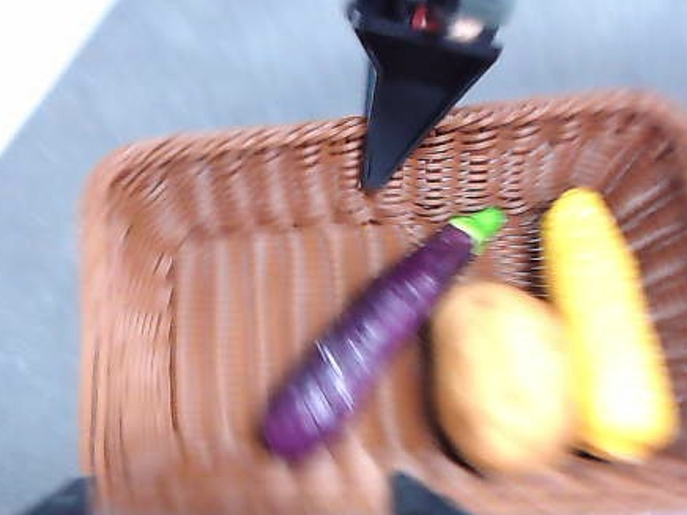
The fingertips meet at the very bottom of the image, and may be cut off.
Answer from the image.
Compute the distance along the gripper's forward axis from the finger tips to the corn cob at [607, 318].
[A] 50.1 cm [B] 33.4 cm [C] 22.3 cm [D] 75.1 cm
[C]
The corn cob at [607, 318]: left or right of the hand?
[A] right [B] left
[A]
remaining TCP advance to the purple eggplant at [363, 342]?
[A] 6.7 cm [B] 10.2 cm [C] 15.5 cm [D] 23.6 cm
[D]
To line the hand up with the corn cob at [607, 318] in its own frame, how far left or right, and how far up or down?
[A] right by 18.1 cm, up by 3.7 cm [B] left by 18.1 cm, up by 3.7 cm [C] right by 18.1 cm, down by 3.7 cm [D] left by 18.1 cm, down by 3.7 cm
[C]
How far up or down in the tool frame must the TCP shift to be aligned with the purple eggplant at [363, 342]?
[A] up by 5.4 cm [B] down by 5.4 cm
[B]
